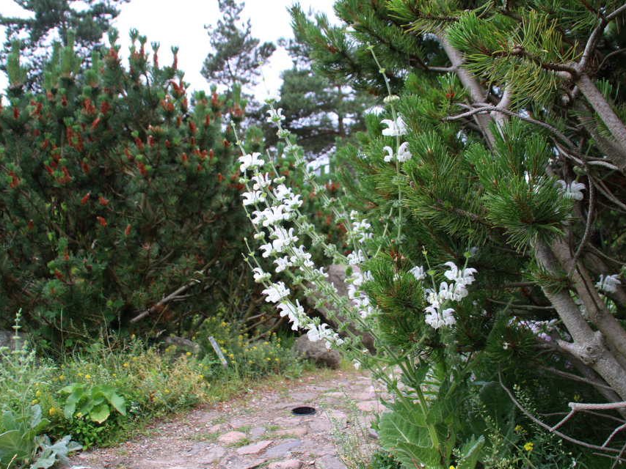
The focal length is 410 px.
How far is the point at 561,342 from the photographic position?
5.14 ft

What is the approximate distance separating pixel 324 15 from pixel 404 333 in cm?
192

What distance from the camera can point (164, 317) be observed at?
171 inches

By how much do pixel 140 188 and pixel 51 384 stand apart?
1771 mm

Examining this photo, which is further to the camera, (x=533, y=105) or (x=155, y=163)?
(x=155, y=163)

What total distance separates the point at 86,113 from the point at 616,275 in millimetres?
4394

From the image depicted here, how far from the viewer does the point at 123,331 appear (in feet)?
13.9

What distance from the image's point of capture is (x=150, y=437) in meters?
2.97

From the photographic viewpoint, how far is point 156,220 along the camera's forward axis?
4204mm

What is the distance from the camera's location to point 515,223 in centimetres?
128

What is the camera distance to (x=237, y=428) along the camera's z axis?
3.23 metres

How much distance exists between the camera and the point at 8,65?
13.7ft

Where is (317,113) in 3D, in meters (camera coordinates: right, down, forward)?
(0.19, -4.76, 15.98)

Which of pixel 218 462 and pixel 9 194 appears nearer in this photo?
pixel 218 462

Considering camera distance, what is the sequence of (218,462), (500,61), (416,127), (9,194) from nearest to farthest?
(500,61)
(416,127)
(218,462)
(9,194)

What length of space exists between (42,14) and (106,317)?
562 inches

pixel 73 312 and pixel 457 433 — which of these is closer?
pixel 457 433

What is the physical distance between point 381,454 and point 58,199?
12.3ft

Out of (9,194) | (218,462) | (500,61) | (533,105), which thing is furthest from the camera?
(9,194)

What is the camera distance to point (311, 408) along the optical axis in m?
3.70

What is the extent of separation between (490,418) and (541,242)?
875 mm

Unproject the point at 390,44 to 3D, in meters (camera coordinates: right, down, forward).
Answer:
(0.42, -1.03, 2.19)

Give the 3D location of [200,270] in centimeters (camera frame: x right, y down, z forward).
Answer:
(-126, 40, 464)
